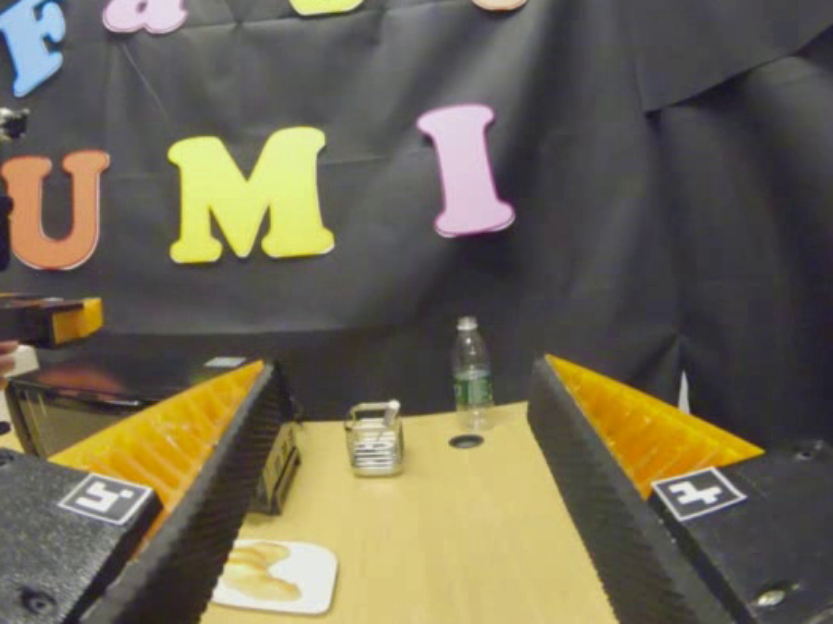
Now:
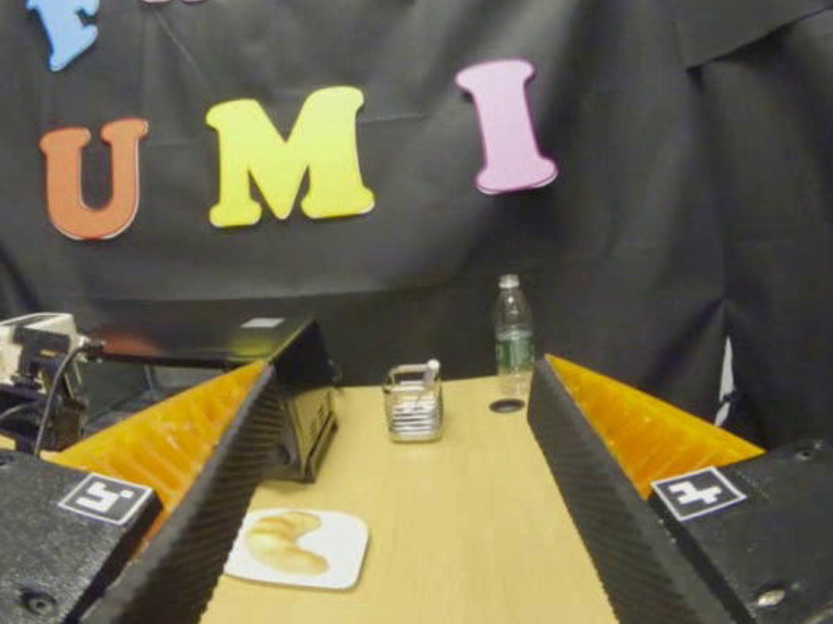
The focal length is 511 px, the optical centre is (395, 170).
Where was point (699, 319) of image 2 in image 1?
[653, 357]
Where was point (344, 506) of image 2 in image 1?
[311, 537]
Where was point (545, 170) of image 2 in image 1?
[503, 214]
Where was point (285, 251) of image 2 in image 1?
[245, 288]
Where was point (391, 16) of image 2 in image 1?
[356, 57]
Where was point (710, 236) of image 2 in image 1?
[665, 276]
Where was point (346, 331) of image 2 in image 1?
[305, 370]
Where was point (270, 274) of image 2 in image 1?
[230, 311]
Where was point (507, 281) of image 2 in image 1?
[465, 323]
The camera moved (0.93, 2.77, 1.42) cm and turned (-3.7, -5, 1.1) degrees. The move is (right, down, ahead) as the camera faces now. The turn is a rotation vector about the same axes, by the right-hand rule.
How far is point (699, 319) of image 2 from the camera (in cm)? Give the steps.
Match in image 1: (653, 357)
Lens distortion: too large to triangulate
Depth ≈ 90.6 cm
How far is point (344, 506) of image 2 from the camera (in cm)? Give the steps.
Match in image 1: (311, 537)
Lens distortion: too large to triangulate
Depth ≈ 44.3 cm
